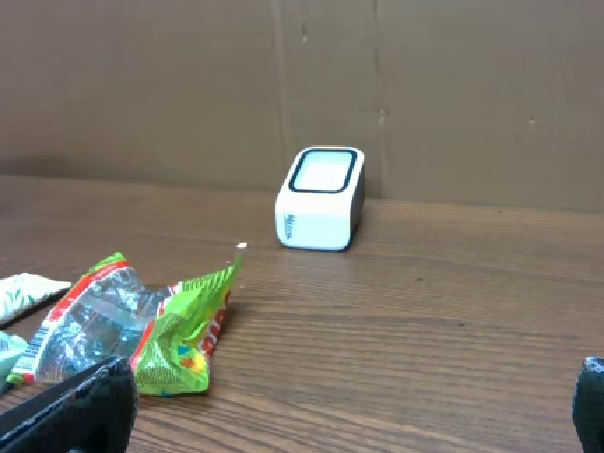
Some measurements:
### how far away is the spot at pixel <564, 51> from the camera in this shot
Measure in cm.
Looks like 48.3 cm.

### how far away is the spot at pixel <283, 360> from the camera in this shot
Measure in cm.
Looks like 37.7 cm.

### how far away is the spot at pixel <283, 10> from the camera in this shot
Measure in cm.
Looks like 59.8 cm.

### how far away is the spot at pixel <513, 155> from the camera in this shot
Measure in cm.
Looks like 55.7 cm.

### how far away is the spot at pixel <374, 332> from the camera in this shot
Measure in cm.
Looks like 39.2 cm.

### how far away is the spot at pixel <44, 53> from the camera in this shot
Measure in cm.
Looks like 80.2 cm.

